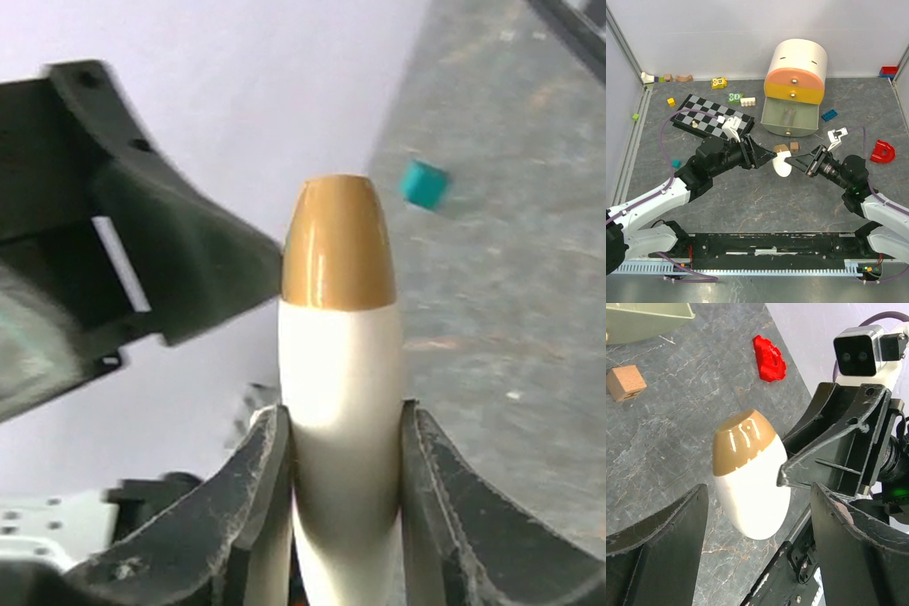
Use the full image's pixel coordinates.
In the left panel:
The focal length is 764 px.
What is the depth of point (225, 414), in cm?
86.4
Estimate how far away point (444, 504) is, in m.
0.10
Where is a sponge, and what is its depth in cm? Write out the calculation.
Position in the image: (340, 352)
Edges: (290, 413), (402, 413)
Size in the image = 402 − 290 = 112 px
Actual size ≈ 2.0 cm
Depth = focal length × actual size ÷ size in the image = 764 × 2.0 ÷ 112 = 13.6 cm
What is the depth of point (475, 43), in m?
0.60
